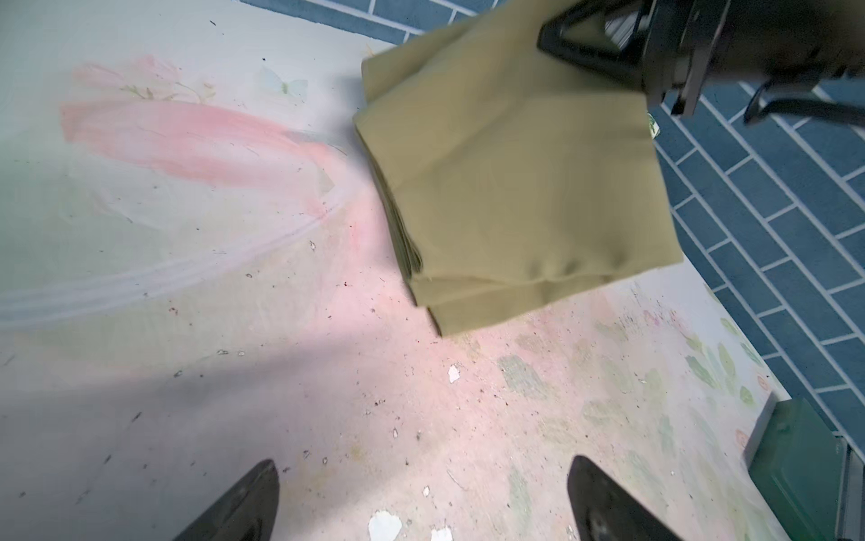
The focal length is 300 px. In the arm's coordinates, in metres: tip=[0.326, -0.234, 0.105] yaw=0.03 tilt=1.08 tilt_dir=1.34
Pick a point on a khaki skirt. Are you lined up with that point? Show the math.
Khaki skirt: at (514, 188)
Where the gripper would land if it went straight down: (350, 469)
Gap right in the picture ≈ 0.076 m
Gap up in the picture ≈ 0.159 m
Picture right, in the arm's axes = (cos(yaw), sin(yaw)) = (cos(0.03), sin(0.03)) = (1.000, 0.030)
Picture up, in the arm's axes = (-sin(yaw), cos(yaw)) = (-0.030, 1.000)
Move = gap right × picture right + gap up × picture up = 0.076 × (1.000, 0.030) + 0.159 × (-0.030, 1.000) = (0.071, 0.161) m
Goal = tip + move = (0.326, -0.234) + (0.071, 0.161) = (0.397, -0.073) m
Distance to move = √(0.071² + 0.161²) = 0.176 m
Lined up (within 0.02 m)? 0.176 ≥ 0.02, so no
